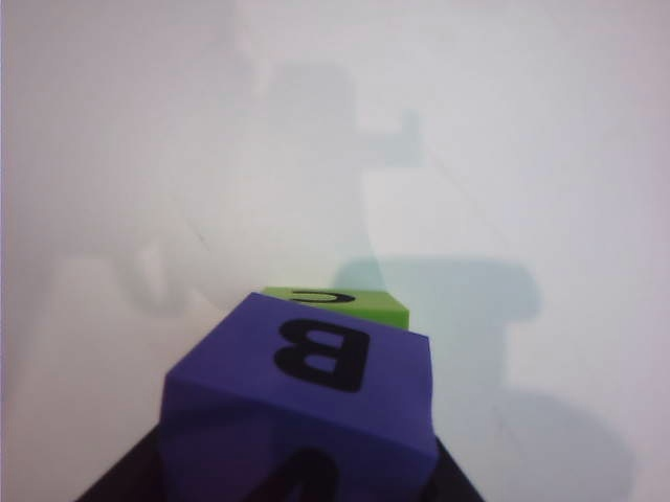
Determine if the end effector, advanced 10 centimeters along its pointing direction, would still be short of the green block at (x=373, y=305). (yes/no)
no
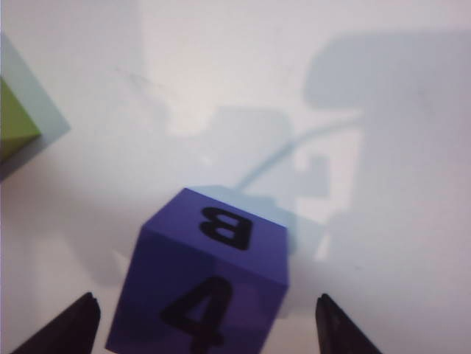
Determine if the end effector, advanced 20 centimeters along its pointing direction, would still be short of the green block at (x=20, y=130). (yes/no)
no
